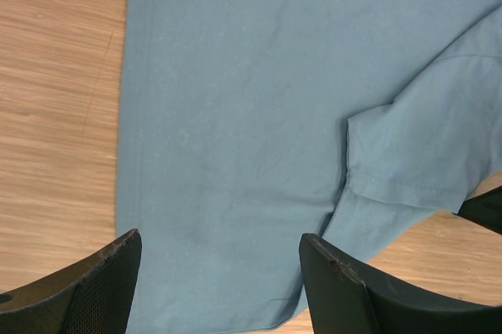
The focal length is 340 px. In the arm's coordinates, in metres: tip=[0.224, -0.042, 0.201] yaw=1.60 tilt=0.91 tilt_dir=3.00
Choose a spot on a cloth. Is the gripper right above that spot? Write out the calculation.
Cloth: at (243, 82)
Spot straight below the gripper: (184, 217)
Offset right in the picture: about 0.060 m
Offset up in the picture: about 0.137 m
Picture right, in the arm's axes = (cos(yaw), sin(yaw)) = (cos(1.60), sin(1.60)) = (-0.029, 1.000)
Picture up, in the arm's axes = (-sin(yaw), cos(yaw)) = (-1.000, -0.029)
Move = offset right * picture right + offset up * picture up = 0.060 * (-0.029, 1.000) + 0.137 * (-1.000, -0.029) = (-0.139, 0.056) m
New position = tip + move = (0.224, -0.042) + (-0.139, 0.056) = (0.085, 0.014) m
Distance to move = sqrt((-0.139)^2 + 0.056^2) = 0.150 m
Lined up (within 0.02 m)? 0.150 >= 0.02, so no
